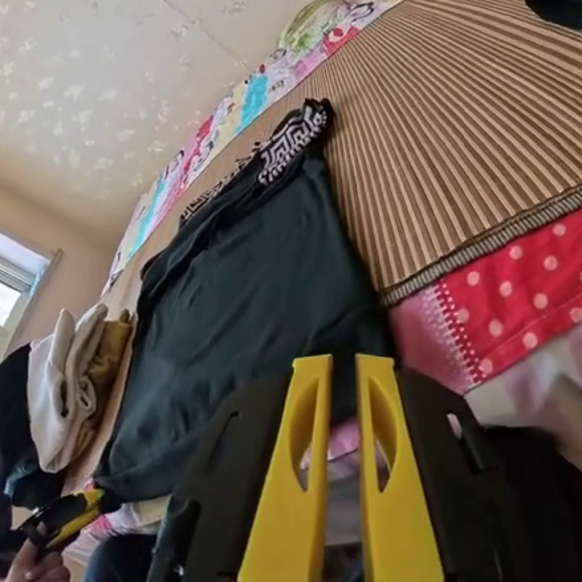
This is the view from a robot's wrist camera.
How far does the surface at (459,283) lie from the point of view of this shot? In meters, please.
0.215

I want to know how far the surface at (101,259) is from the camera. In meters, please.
2.188

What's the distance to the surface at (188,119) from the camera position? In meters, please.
1.806

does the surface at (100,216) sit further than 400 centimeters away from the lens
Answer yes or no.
no

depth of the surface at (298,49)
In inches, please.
48.1

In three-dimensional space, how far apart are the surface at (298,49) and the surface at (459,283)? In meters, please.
1.334

